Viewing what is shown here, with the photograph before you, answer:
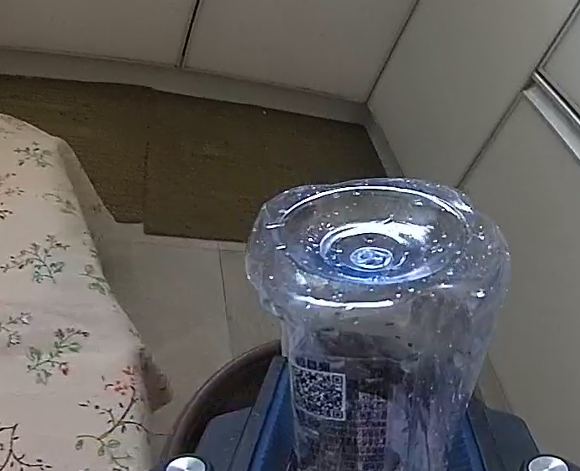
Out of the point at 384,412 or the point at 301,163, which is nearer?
the point at 384,412

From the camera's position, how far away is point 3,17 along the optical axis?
78.9 centimetres

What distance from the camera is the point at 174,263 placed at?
74.2cm

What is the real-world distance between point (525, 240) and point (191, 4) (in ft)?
2.281

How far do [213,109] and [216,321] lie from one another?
50.7 cm

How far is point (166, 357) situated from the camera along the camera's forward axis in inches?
25.02

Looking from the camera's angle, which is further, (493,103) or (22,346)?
(493,103)

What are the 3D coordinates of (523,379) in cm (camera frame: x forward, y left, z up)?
(59.4, -29.6, -18.7)

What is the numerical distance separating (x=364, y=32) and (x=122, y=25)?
1.543 feet

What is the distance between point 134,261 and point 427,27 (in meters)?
0.659

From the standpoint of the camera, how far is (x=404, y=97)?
946 millimetres

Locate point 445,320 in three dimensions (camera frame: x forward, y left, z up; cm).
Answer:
(7.5, -2.3, -1.3)

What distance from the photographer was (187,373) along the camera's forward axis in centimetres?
62.9

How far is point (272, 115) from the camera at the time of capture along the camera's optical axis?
1.088 m

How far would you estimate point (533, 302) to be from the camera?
59.6 cm

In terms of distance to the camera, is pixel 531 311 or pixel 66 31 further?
pixel 66 31

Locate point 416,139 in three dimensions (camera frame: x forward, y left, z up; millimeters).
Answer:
(897, -225, 175)

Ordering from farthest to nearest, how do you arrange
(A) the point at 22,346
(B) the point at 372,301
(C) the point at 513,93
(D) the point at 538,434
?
1. (C) the point at 513,93
2. (D) the point at 538,434
3. (A) the point at 22,346
4. (B) the point at 372,301

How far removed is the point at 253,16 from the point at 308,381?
93.1cm

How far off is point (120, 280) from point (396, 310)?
0.669 metres

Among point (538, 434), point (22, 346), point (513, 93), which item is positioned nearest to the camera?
point (22, 346)

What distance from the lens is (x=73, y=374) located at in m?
0.314

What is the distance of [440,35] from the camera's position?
84.4cm
